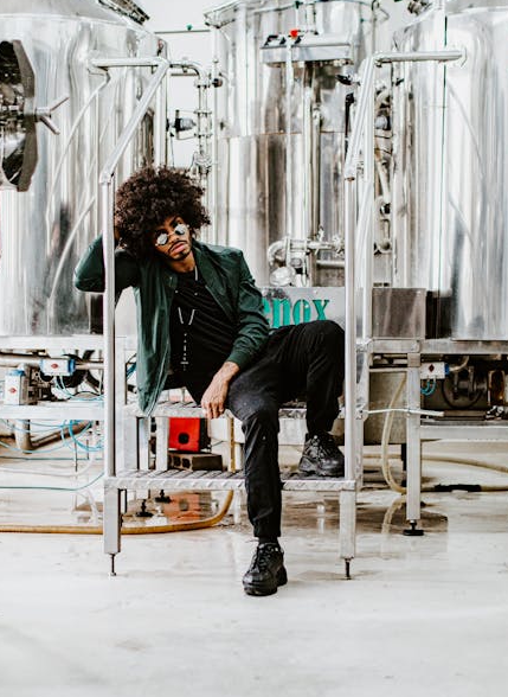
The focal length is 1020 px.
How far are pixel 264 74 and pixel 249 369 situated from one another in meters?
2.32

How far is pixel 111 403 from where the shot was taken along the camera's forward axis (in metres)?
3.05

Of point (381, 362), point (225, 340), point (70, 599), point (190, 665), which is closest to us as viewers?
point (190, 665)

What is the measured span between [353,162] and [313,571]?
122 cm

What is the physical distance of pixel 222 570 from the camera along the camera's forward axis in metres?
3.09

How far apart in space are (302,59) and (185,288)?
71.9 inches

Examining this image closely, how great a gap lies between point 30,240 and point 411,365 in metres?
1.58

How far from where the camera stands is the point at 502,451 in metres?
6.38

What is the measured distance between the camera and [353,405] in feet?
9.53

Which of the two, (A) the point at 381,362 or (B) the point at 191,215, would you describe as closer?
(B) the point at 191,215

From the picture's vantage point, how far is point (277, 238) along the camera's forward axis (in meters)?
5.07

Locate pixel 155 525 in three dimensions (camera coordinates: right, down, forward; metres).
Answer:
(-0.36, 0.64, 3.70)

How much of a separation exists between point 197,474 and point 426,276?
4.55ft

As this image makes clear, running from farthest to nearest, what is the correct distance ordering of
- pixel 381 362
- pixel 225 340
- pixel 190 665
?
pixel 381 362 > pixel 225 340 > pixel 190 665

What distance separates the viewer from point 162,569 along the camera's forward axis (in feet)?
10.2

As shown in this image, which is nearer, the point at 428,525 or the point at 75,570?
the point at 75,570

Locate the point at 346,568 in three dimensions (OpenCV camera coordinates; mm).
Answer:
(270, 642, 2977)

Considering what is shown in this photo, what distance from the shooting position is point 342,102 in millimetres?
4930

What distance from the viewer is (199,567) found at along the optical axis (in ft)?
10.3

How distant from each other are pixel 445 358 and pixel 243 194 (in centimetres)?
148

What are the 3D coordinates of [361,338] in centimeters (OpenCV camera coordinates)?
(36, -3, 340)

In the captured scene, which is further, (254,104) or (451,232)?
(254,104)

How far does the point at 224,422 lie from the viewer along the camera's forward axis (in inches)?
210
